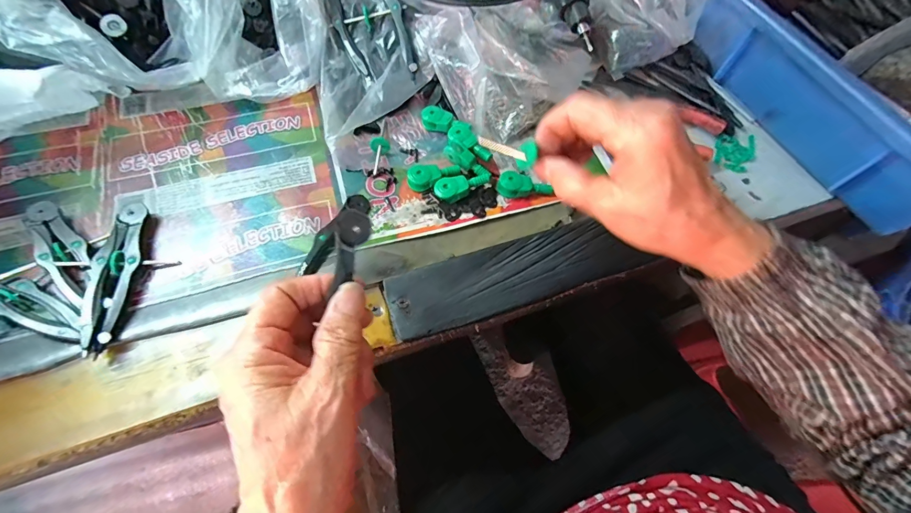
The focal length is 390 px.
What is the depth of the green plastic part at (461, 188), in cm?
31.6
